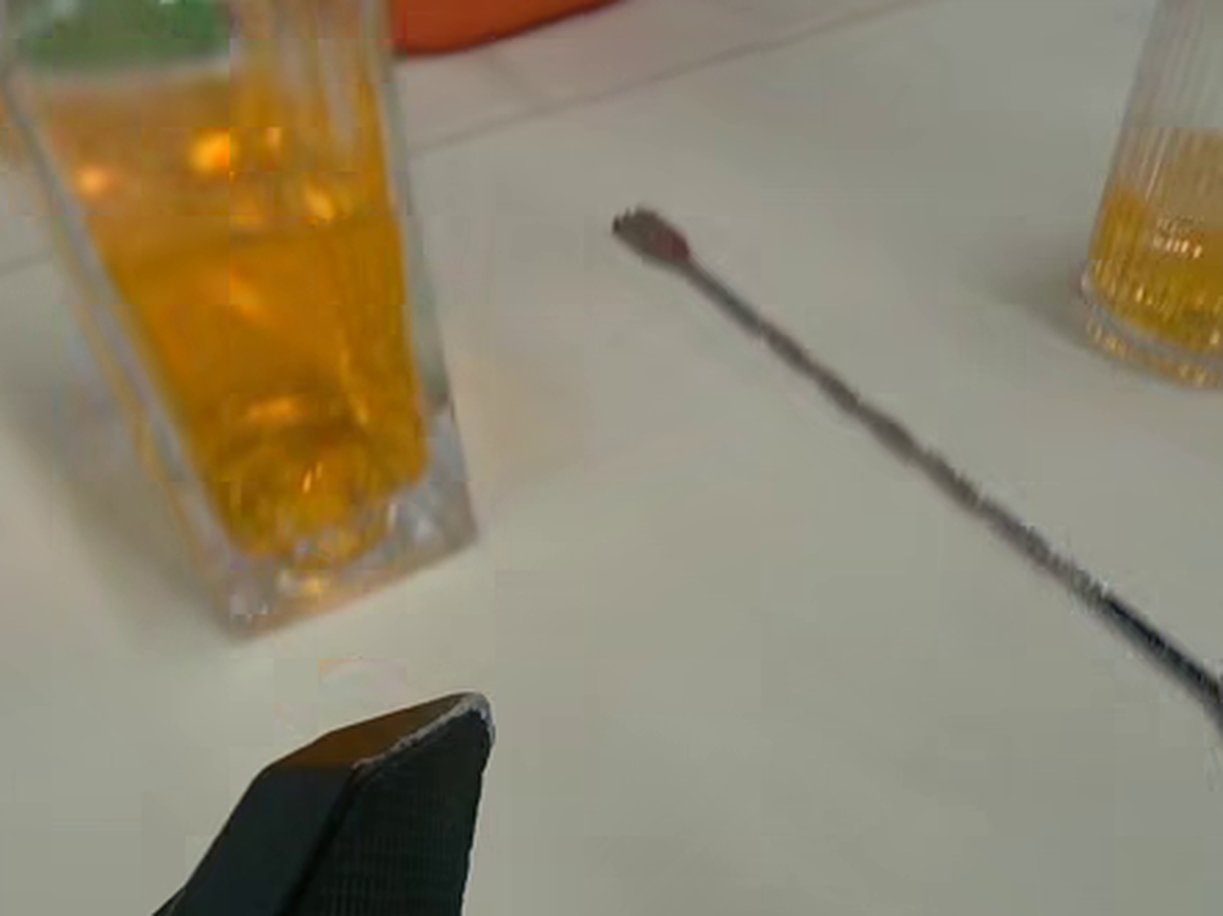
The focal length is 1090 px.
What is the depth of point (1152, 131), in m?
0.266
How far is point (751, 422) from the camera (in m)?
0.268
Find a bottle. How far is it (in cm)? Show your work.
Position in the image: (197, 114)
Endpoints: (78, 301), (407, 212)
Size in the image = √((407 - 78)² + (301 - 212)²) = 341 px
True size ≈ 5.4 cm
Distance from the camera = focal length · true size / size in the image = 1090 · 5.4 / 341 = 17.3 cm
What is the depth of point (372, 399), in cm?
20.1
